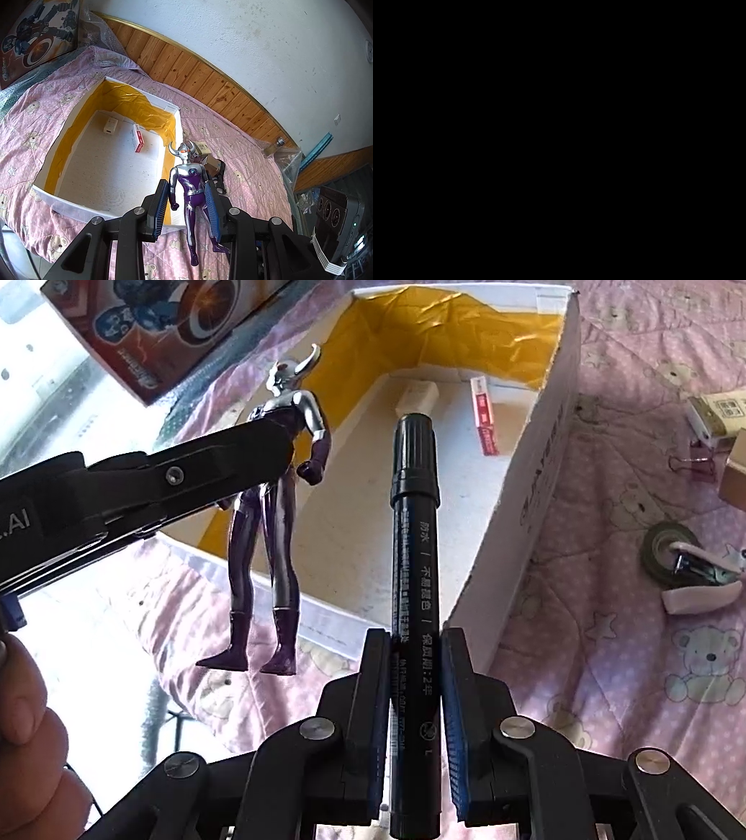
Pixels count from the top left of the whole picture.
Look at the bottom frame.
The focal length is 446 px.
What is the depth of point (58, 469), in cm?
6.5
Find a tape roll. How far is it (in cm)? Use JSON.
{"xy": [663, 554], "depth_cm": 28.2}
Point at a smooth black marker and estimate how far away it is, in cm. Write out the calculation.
Pixel: (413, 583)
Opposite edges: (391, 627), (439, 627)
Size in pixels = 439 - 391 = 48 px
Physical size ≈ 1.3 cm
Depth = focal length * physical size / size in pixels = 446 * 1.3 / 48 = 12.1 cm
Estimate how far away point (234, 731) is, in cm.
30.0
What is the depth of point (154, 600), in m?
0.410
